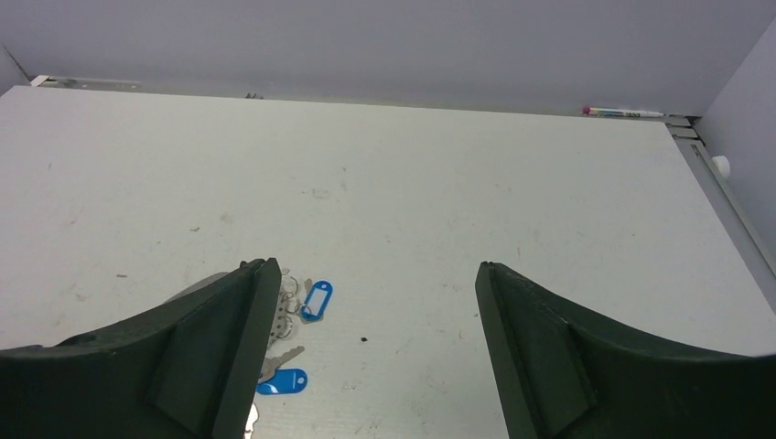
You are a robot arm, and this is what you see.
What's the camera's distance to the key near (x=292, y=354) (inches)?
15.2 inches
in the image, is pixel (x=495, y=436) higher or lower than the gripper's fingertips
lower
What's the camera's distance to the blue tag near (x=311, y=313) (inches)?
16.2 inches
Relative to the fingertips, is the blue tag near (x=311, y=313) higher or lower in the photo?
lower
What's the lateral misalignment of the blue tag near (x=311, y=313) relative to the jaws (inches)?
2.9 inches to the left
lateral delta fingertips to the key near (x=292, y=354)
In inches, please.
3.4 inches to the left
